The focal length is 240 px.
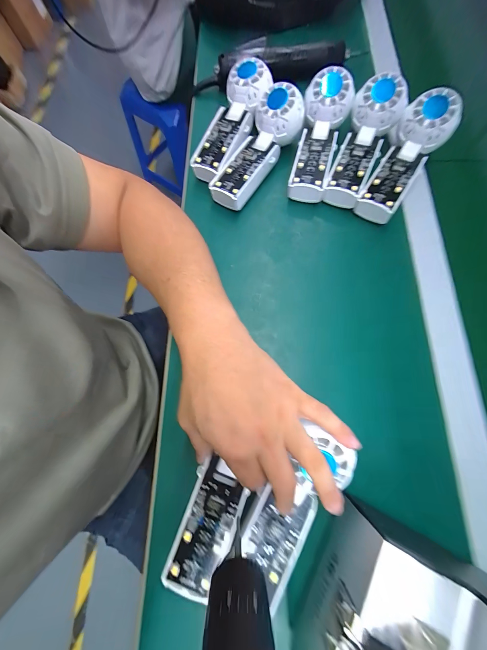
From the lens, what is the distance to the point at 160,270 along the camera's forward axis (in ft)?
0.72

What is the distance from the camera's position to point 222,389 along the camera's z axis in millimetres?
171

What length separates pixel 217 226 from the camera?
13.24 inches

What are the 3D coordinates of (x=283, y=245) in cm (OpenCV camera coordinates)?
(5.4, -10.7, 31.5)

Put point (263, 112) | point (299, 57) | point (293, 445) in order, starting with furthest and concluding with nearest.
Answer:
point (299, 57), point (263, 112), point (293, 445)

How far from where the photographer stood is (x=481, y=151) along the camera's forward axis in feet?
3.35

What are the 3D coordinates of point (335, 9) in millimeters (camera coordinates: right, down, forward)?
(173, -594, 443)

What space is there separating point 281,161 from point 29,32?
6.519 feet

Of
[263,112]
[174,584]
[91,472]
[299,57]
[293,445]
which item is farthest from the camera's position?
[299,57]

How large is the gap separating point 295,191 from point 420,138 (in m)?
0.17

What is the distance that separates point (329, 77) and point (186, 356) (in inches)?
16.39

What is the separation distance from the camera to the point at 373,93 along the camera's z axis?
31.5 centimetres

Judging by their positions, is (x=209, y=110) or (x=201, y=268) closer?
(x=201, y=268)

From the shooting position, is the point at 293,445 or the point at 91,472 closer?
the point at 293,445

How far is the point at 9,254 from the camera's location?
0.588 feet

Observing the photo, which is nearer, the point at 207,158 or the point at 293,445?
the point at 293,445

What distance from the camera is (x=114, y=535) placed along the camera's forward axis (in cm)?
37.5

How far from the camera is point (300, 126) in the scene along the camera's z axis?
1.117 feet

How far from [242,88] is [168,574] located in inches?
22.18

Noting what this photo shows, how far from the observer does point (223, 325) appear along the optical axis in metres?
0.19

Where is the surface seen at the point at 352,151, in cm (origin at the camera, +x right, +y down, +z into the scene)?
(15.0, -23.8, 32.3)

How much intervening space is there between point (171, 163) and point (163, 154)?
0.152ft

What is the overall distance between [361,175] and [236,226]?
177mm
